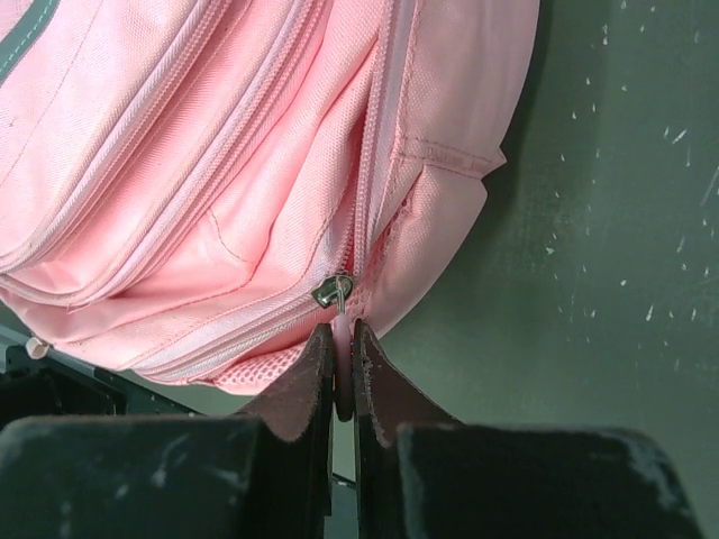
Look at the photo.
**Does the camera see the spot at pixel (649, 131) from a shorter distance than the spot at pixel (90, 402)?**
Yes.

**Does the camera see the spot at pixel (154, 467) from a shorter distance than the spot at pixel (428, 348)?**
Yes.

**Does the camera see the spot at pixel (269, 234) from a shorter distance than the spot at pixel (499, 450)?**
No.

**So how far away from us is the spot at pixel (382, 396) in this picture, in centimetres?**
Looks like 8.6 cm.

